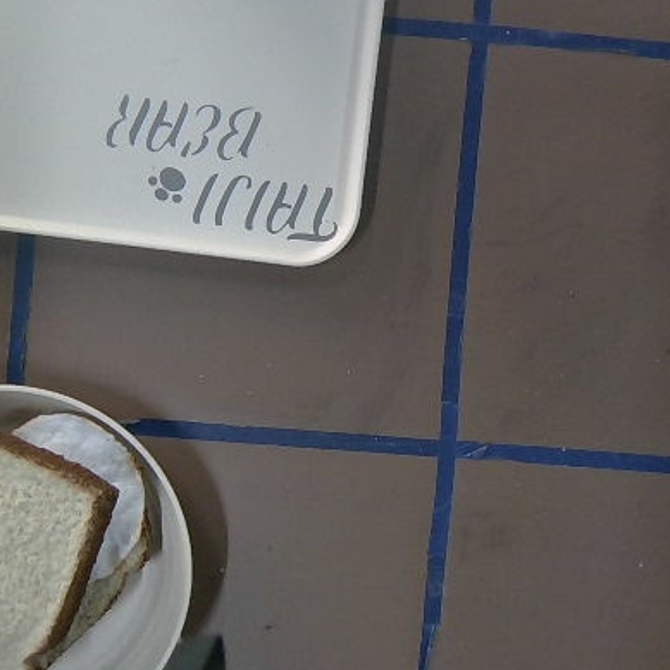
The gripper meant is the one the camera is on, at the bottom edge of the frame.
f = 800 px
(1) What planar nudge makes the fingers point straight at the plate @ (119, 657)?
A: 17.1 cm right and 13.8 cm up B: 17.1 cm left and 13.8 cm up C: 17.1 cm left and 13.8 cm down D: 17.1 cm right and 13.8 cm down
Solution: C
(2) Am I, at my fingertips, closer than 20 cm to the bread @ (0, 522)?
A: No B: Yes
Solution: A
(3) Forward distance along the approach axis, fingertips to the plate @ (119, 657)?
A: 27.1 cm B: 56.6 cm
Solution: A
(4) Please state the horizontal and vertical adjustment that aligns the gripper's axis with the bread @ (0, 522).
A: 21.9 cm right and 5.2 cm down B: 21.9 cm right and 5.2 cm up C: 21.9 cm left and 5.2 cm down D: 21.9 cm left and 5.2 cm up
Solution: C
